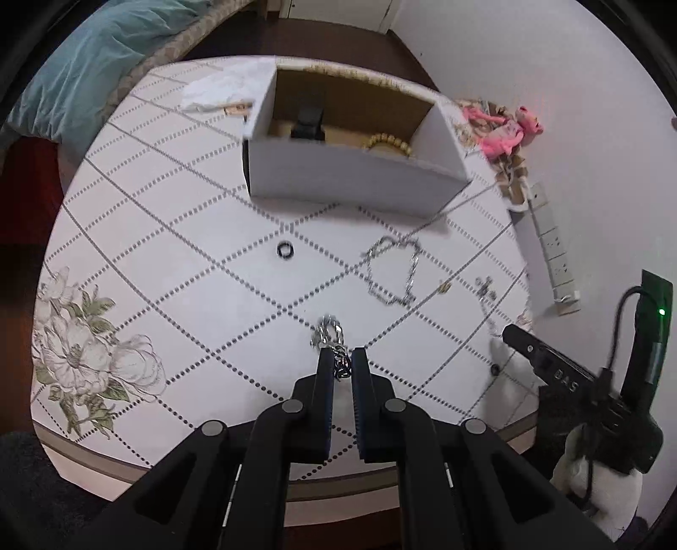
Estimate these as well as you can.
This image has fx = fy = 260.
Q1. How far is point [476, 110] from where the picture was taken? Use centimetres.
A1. 70.5

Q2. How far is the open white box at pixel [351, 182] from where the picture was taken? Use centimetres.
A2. 20.2

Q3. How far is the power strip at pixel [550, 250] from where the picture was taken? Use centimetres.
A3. 62.5

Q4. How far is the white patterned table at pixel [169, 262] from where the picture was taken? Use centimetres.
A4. 18.0

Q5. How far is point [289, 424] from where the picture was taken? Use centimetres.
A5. 7.0

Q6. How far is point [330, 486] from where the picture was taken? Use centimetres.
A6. 16.1

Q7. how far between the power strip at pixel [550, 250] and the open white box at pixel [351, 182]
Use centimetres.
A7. 79.0

